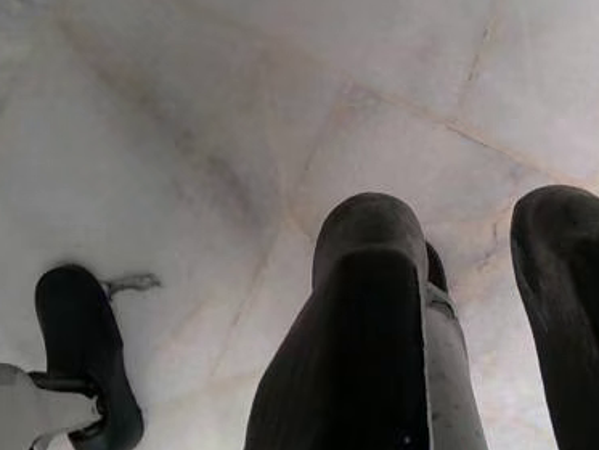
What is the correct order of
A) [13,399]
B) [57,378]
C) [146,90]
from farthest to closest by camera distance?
1. [146,90]
2. [57,378]
3. [13,399]

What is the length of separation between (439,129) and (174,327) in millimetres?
332

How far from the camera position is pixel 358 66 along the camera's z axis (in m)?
0.628

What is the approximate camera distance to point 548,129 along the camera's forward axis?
1.972ft

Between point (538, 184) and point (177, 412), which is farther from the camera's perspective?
point (177, 412)

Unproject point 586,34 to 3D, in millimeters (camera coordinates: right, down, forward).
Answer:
(278, -184, 587)

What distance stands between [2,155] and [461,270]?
48.1 centimetres

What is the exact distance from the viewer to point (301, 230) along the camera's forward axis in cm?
65.1

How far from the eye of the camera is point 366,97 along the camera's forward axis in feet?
2.063

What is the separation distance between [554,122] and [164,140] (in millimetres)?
388

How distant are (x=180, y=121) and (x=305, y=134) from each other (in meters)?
0.127

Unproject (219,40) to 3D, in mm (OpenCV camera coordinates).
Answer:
(-79, -184, 649)

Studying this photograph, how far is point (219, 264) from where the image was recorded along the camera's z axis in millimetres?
667

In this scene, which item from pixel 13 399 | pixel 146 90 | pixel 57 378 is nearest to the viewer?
pixel 13 399

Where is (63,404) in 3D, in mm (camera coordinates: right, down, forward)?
(-188, 143, 557)

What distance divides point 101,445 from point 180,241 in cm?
20.8

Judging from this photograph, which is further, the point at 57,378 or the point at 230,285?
the point at 230,285

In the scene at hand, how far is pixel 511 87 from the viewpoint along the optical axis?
604 mm

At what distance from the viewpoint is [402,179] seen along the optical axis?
2.065ft

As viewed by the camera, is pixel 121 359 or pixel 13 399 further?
pixel 121 359

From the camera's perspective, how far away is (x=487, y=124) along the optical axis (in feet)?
2.004

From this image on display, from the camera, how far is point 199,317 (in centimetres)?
67.5

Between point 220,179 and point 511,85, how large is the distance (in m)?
0.302
